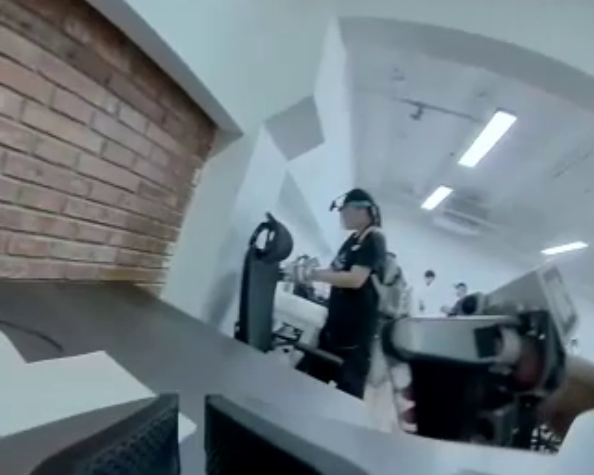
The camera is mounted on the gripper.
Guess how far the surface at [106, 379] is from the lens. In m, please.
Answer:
0.303 m.
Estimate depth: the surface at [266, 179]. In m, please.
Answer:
1.219 m.
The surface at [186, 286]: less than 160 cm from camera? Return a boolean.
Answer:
True
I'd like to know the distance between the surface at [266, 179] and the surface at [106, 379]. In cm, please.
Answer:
103.3 cm.
